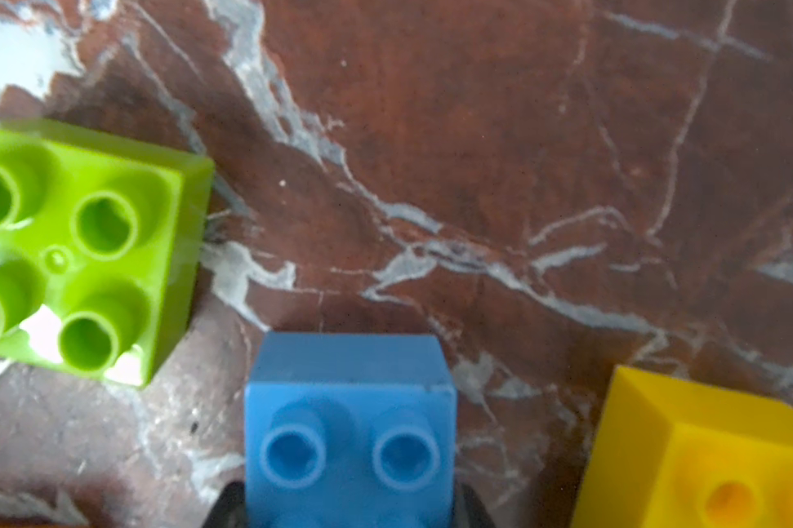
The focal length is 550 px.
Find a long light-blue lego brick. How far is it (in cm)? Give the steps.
Location: (348, 397)
Edge pixels: (247, 505), (450, 508)
Apparent size = √((450 − 247)² + (508 − 505)²) = 203 px
True size ≈ 3.1 cm
Distance from the camera = focal length × true size ÷ apparent size = 550 × 3.1 ÷ 203 = 8.4 cm
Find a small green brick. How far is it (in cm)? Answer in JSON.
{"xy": [81, 206], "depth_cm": 7.3}
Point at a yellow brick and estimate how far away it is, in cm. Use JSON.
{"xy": [718, 526], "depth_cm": 8.0}
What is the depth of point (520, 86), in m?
0.094
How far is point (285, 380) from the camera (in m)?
0.083
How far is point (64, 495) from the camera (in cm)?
10.6
